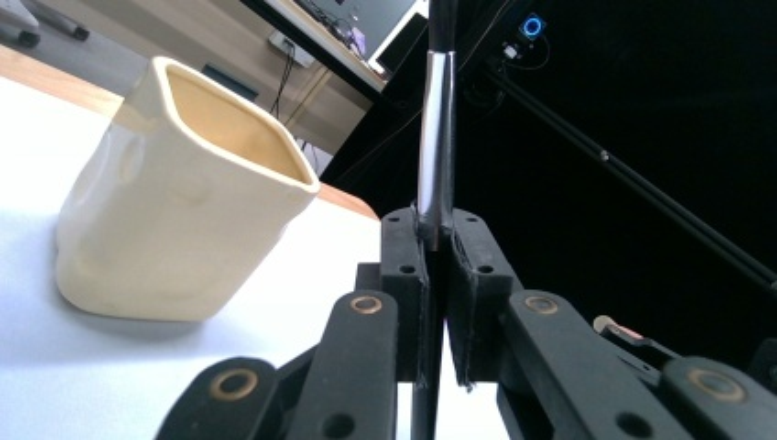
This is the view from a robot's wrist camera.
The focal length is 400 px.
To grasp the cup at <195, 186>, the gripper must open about 10 centimeters.
